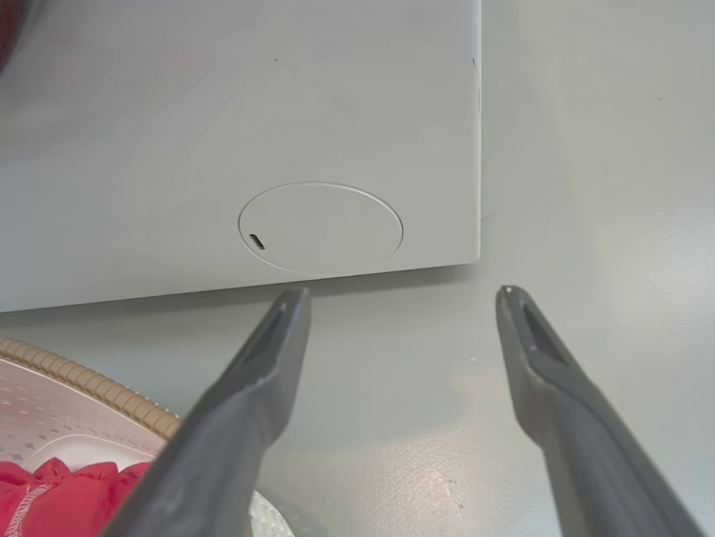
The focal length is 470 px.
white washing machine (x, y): x=189, y=100
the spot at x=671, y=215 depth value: 36.8 centimeters
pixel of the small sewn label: Not in this picture
